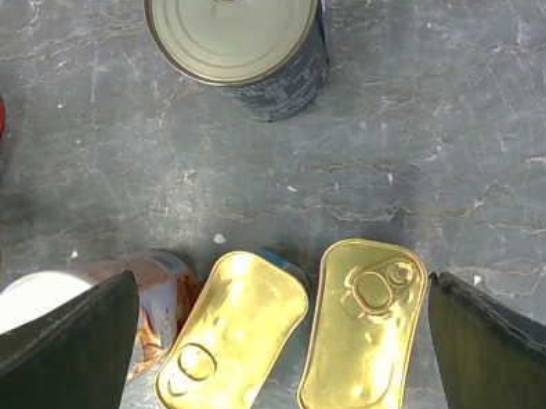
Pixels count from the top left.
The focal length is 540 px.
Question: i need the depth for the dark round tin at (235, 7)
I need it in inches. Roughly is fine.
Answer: About 9 in.

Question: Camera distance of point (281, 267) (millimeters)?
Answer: About 286 mm.

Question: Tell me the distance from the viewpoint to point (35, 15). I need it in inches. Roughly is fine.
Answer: About 14 in.

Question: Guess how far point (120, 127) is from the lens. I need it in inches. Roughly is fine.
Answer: About 14 in.

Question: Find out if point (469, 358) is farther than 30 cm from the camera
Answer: No.

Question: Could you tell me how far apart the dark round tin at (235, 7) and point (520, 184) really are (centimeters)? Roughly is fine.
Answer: About 19 cm.

